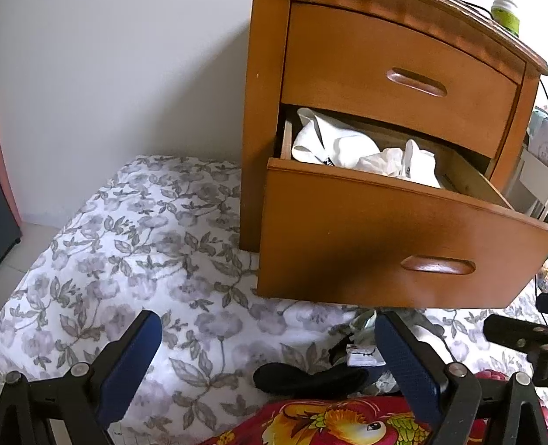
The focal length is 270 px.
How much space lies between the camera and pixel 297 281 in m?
0.26

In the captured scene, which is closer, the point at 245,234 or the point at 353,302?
the point at 353,302

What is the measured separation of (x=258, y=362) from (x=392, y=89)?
0.42m

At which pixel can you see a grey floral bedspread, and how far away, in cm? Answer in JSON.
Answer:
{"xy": [128, 270], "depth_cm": 42.2}

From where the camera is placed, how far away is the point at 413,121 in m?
0.34

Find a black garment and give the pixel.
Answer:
[306, 377]

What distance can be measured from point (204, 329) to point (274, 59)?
0.38m

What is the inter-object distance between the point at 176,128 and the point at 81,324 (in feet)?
2.07

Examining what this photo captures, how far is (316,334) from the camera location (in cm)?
36.9

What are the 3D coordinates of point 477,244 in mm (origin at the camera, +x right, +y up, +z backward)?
(206, -19, -213)

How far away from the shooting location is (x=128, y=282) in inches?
15.86

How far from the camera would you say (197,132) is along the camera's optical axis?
766mm

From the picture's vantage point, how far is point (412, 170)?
282 mm

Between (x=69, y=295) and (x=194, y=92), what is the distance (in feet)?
2.03

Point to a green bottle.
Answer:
(505, 13)

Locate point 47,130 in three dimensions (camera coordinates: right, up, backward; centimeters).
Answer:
(-92.7, 40.3, -76.2)

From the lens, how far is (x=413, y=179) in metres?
0.28

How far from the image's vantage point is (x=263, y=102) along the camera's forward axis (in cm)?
33.6

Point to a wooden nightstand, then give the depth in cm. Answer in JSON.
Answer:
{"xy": [267, 70], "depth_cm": 30.9}

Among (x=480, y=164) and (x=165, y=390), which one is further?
(x=480, y=164)

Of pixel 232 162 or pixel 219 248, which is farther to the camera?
pixel 232 162
